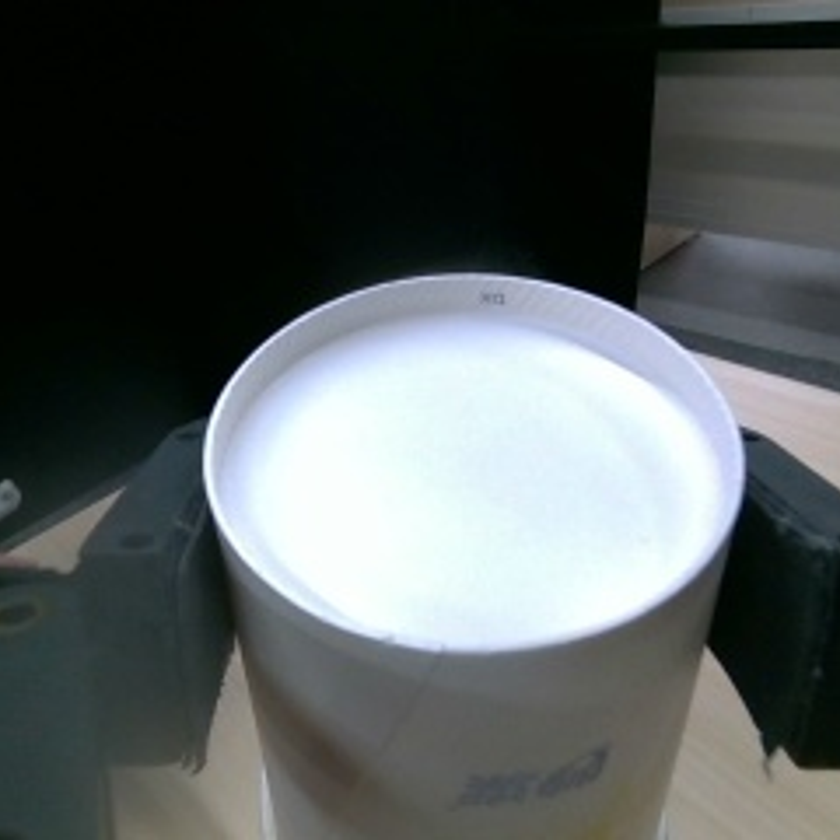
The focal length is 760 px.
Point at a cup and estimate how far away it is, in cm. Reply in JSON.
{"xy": [474, 474], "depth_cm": 8.2}
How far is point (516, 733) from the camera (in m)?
0.069
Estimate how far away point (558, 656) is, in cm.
6.5
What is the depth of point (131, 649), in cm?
7.2
